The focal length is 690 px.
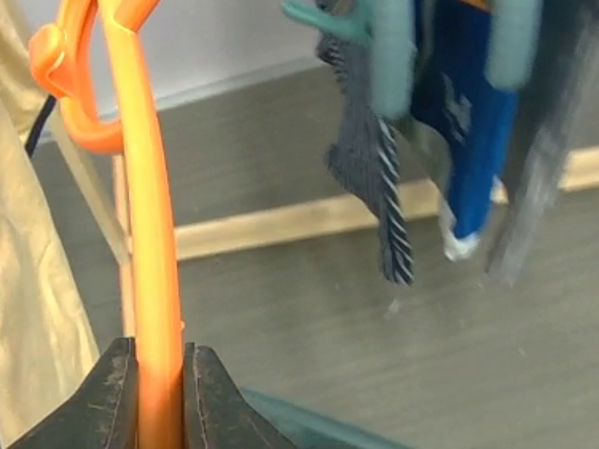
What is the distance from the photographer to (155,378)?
0.383ft

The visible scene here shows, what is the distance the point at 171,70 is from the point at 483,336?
17.99 inches

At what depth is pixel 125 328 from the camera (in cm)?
66.4

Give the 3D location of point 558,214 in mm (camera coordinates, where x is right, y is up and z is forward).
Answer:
(241, 8, 720)

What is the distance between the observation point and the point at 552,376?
63.0 centimetres

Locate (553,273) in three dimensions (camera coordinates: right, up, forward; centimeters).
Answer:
(22.7, -4.7, 68.4)

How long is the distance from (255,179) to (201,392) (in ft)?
2.168

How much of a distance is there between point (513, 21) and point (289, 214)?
16.09 inches

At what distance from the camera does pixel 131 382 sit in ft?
0.379

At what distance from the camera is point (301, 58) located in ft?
2.821

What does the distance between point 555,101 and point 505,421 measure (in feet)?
0.978

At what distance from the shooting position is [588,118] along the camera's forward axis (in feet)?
2.564

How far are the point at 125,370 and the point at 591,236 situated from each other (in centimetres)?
65.8

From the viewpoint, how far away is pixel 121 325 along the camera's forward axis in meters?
0.666

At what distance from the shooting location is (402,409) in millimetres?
615

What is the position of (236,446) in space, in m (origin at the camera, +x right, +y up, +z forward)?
(-0.008, -0.028, 0.085)

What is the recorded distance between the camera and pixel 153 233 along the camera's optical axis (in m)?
0.133

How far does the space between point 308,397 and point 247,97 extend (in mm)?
373
